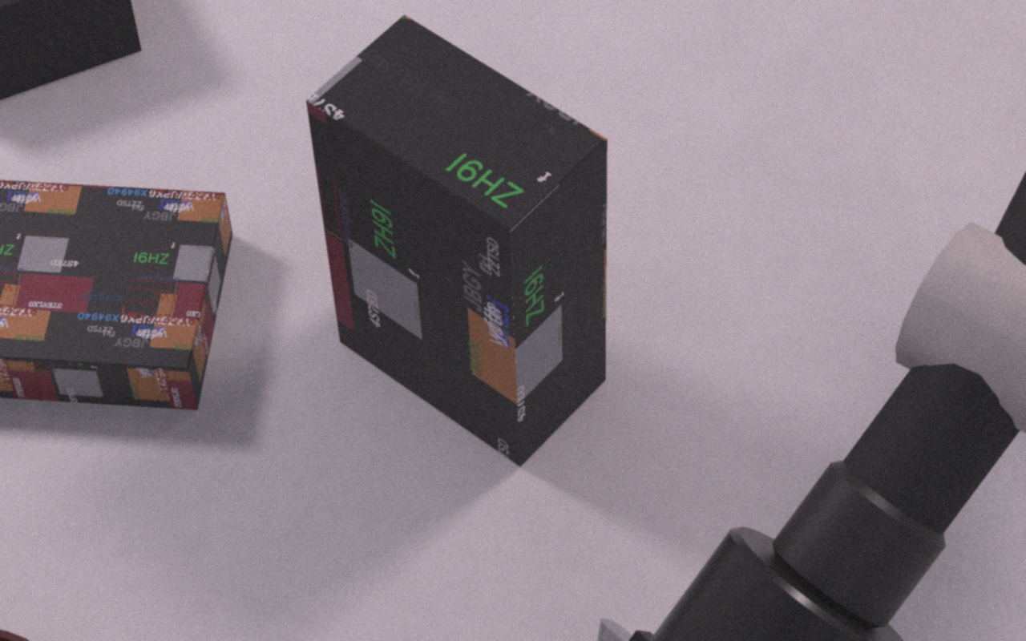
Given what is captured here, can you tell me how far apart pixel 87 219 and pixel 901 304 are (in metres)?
0.369

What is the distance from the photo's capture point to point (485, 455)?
109.2 cm

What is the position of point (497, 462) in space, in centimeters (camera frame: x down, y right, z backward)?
(6.2, -0.7, -109.0)

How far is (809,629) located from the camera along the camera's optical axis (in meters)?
0.840

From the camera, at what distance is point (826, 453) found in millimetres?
1088

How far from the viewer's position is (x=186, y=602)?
1.053 meters

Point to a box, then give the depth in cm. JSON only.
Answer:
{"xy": [464, 235], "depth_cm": 98.0}

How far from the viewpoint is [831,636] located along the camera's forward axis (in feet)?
2.755

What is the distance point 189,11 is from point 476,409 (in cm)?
29.7

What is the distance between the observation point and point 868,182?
1176mm

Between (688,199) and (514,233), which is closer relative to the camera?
(514,233)

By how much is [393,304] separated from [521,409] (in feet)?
0.232

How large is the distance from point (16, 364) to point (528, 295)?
0.798 ft

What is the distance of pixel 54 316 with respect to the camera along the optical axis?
1.102 m

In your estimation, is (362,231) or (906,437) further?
(362,231)

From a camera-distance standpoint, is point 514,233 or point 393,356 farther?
point 393,356

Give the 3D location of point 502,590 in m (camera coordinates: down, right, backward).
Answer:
(0.113, -0.005, -1.052)

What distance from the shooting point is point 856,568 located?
0.851 m
